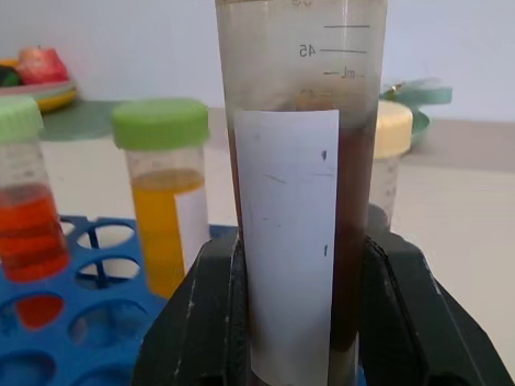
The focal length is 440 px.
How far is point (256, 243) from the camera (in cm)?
7.9
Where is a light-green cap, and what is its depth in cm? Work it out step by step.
Pixel: (171, 123)
Edge pixels: (114, 127), (207, 121)
Span in the image = √((207 − 114)² + (127 − 121)²) = 93 px
Physical span ≈ 3.5 cm
Distance = focal length × physical span / span in the image = 440 × 3.5 / 93 = 16.6 cm
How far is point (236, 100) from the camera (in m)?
0.074
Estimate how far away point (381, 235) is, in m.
0.084
